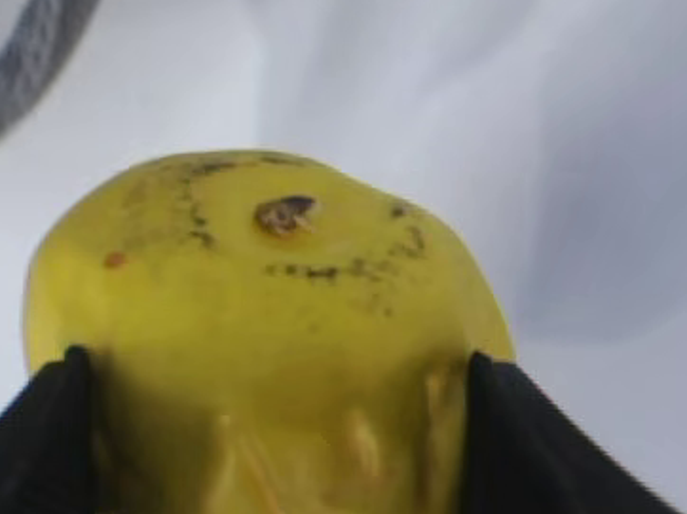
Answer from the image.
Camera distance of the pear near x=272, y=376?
4.1 in
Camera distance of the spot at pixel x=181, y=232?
4.6 in
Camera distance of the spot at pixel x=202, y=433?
4.1 in
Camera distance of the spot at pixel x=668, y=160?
9.6 in
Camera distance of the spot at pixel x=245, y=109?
9.6 in
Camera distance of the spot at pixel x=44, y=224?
10.0 in
